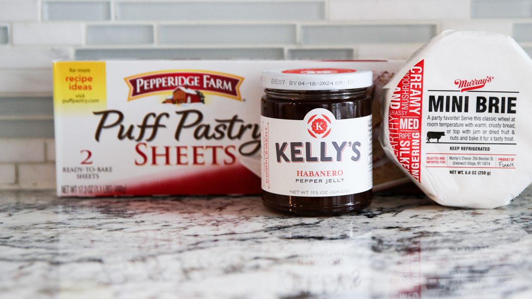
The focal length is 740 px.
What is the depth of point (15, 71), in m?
0.55
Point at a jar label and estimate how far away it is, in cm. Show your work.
Location: (317, 155)
Endpoints: (262, 155), (370, 154)
Apparent span = √((370 - 262)² + (155 - 154)²) = 108 px
Physical span ≈ 6.7 cm
Depth = focal length · physical span / apparent span = 740 · 6.7 / 108 = 45.9 cm
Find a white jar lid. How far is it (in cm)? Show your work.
Location: (316, 80)
Endpoints: (260, 80), (372, 78)
Apparent span = √((372 - 260)² + (80 - 78)²) = 112 px
Physical span ≈ 6.9 cm
Depth = focal length · physical span / apparent span = 740 · 6.9 / 112 = 45.6 cm
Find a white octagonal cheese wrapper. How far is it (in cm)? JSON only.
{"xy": [472, 119], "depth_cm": 48.6}
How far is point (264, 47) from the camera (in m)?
0.55
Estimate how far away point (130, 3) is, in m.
0.55
